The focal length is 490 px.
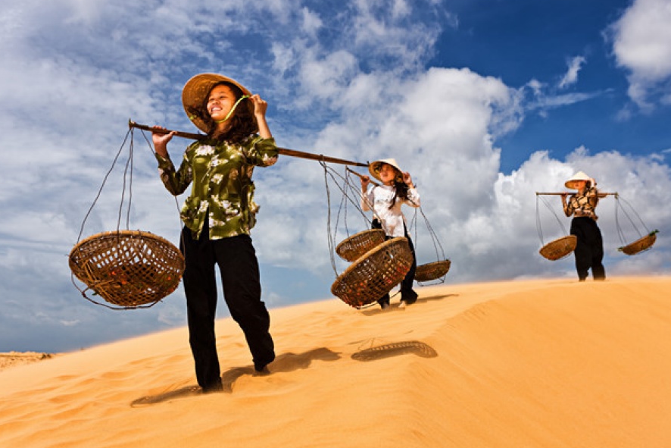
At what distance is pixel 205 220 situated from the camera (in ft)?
11.8

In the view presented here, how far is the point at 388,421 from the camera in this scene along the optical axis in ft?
7.85

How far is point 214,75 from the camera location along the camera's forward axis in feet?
12.5

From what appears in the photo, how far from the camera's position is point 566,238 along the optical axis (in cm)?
868

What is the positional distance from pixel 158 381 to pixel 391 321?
258cm

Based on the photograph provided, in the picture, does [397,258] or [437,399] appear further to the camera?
[397,258]

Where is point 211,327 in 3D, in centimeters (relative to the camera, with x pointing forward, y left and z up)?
(377, 97, -81)

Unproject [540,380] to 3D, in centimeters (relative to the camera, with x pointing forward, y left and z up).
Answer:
(430, -182, -139)

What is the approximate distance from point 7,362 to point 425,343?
8.89 meters

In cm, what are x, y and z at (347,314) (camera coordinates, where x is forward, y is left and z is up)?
(713, -18, -134)

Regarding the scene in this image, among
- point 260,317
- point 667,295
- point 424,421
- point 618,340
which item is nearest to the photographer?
point 424,421

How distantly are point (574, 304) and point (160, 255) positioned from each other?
5859mm

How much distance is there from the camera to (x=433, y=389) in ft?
10.2

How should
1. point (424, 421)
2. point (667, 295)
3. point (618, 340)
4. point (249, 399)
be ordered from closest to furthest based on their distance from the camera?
point (424, 421)
point (249, 399)
point (618, 340)
point (667, 295)

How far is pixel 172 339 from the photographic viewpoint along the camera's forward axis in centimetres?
883

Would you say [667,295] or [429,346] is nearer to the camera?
[429,346]

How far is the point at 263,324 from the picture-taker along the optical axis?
12.0 feet

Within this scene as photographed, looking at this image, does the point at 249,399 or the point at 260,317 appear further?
the point at 260,317

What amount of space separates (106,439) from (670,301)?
28.0 ft

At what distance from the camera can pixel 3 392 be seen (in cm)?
542

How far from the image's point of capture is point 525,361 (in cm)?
470

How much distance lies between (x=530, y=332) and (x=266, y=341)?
10.9 feet

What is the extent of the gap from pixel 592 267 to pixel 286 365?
301 inches
